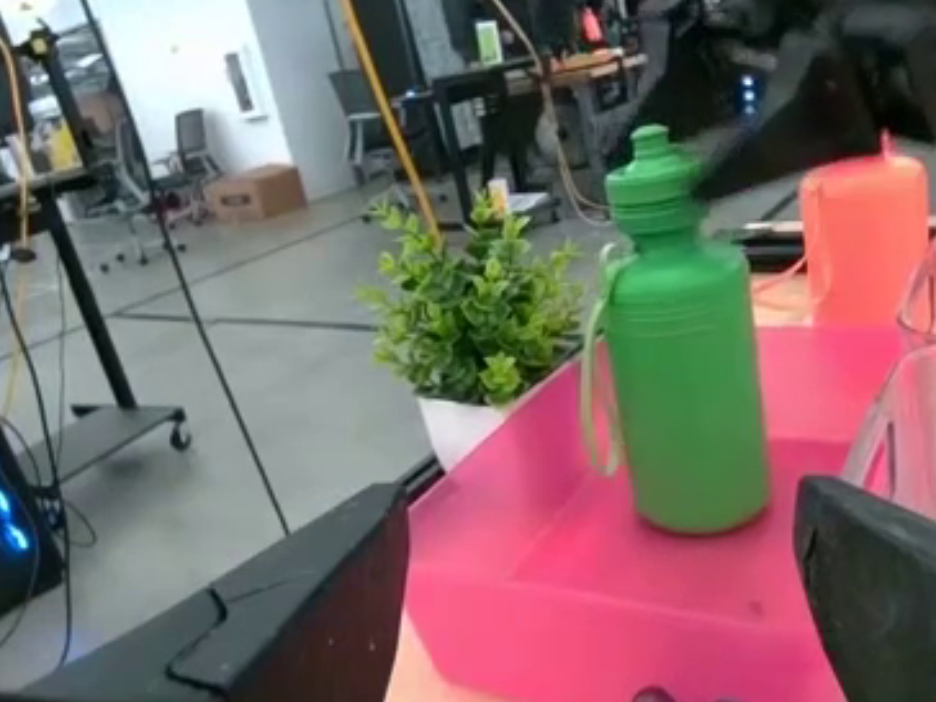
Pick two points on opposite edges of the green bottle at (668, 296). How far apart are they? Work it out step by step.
Physical size ≈ 19.8 cm
Edge pixels: (651, 126), (692, 533)
Size in pixels = √((692 − 651)² + (533 − 126)²) = 409 px
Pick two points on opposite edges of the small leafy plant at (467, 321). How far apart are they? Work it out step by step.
Physical size ≈ 11.1 cm
Edge pixels: (457, 402), (483, 198)
Size in pixels = √((483 − 457)² + (402 − 198)²) = 206 px
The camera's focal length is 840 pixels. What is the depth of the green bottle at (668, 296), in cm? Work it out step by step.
Distance = focal length × physical size / size in pixels = 840 × 19.8 / 409 = 40.7 cm
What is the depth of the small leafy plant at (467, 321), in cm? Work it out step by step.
Distance = focal length × physical size / size in pixels = 840 × 11.1 / 206 = 45.3 cm
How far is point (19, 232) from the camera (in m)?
2.287
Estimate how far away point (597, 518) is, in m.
0.451
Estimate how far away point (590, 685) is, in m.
0.317
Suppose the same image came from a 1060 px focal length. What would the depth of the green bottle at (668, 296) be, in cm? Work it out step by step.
Distance = focal length × physical size / size in pixels = 1060 × 19.8 / 409 = 51.3 cm
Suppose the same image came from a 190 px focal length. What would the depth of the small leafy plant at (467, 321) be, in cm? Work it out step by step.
Distance = focal length × physical size / size in pixels = 190 × 11.1 / 206 = 10.2 cm
